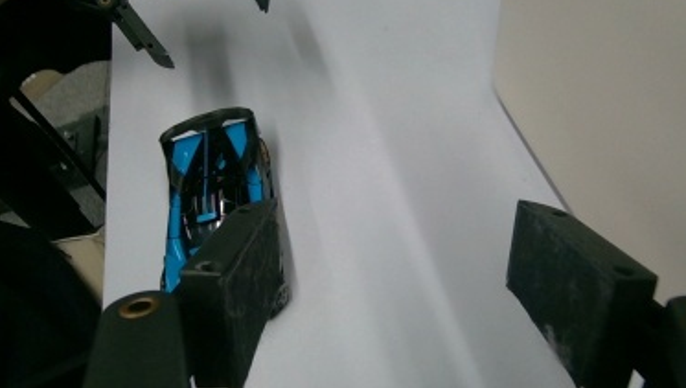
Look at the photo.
Pixel (269, 140) has a depth from the camera of 30.6 cm.
The distance from the camera to pixel (72, 214) comes out to 53.7 cm.
The range from the camera to pixel (144, 271) is 26.3 cm.
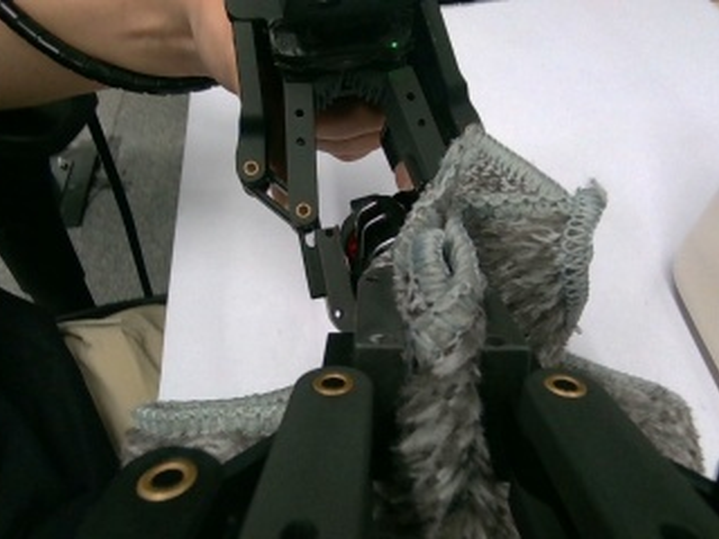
Pixel (79, 61) has a depth from the camera of 27.7 cm.
The distance from the camera to pixel (122, 79) comes out to 28.5 cm.
The range from the camera to pixel (401, 308) is 8.6 cm.
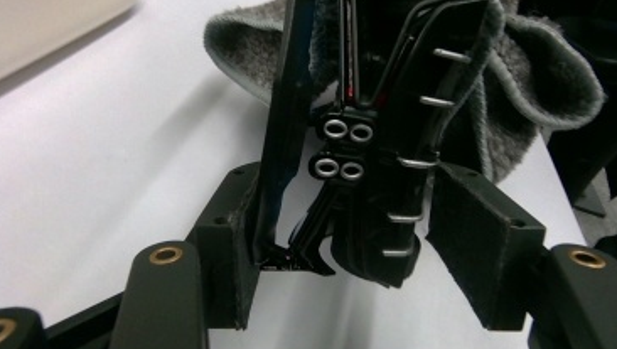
Pixel (528, 68) has a depth from the camera of 14.3 cm.
The distance from the camera to pixel (295, 327) comes out to 12.5 cm.
The range from the camera to pixel (516, 307) is 7.4 cm.
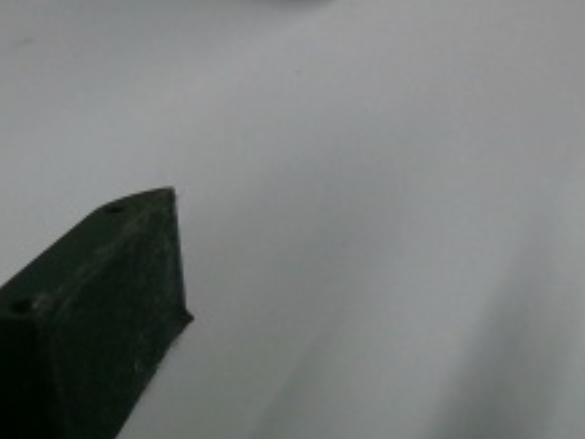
Pixel (246, 87) has a depth from the camera of 17.6 cm.
The distance from the camera to pixel (95, 437) comes out to 7.5 cm.
The range from the camera to pixel (171, 152) is 16.5 cm.
